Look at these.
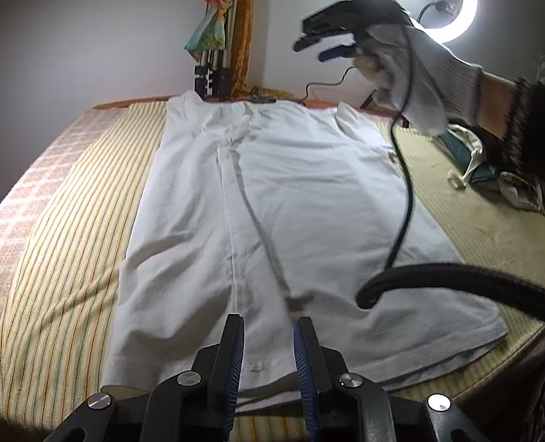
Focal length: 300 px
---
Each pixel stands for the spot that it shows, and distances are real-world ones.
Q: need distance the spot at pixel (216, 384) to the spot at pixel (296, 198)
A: 255mm
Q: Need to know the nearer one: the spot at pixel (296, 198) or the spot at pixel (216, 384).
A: the spot at pixel (216, 384)
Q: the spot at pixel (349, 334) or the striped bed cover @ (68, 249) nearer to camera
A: the spot at pixel (349, 334)
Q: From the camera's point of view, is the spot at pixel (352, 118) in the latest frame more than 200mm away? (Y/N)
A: Y
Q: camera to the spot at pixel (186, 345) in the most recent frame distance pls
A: 165mm
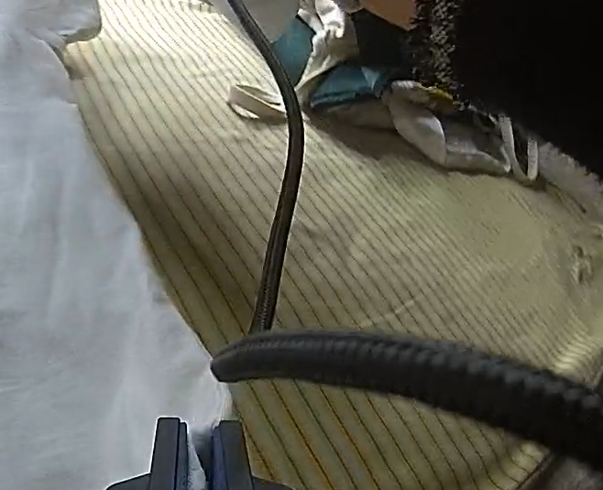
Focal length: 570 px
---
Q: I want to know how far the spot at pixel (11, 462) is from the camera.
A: 131mm
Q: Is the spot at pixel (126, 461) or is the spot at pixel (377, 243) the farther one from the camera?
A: the spot at pixel (377, 243)
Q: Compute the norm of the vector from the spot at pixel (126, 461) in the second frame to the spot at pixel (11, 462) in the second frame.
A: 34mm
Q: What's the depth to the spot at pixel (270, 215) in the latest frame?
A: 280mm
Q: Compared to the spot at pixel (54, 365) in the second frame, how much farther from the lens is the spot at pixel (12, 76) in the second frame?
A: 106mm
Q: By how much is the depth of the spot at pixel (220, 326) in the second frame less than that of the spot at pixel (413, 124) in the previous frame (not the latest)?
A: 53mm
